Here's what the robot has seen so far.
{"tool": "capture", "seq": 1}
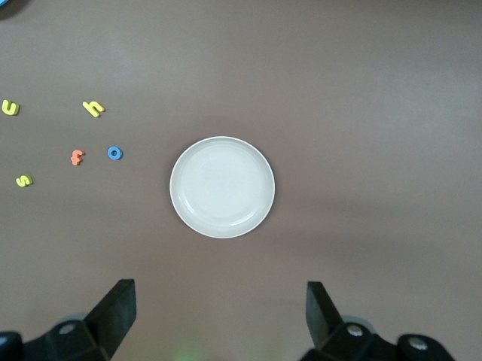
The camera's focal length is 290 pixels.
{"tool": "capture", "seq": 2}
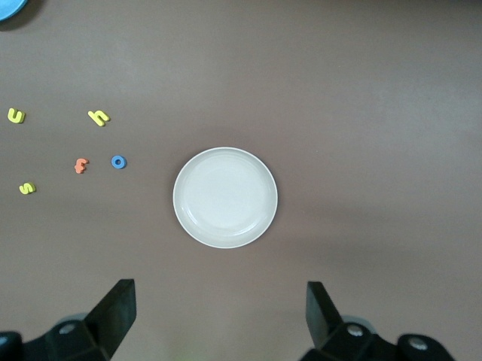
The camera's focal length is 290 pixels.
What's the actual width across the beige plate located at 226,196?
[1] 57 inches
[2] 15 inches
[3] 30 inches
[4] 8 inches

4

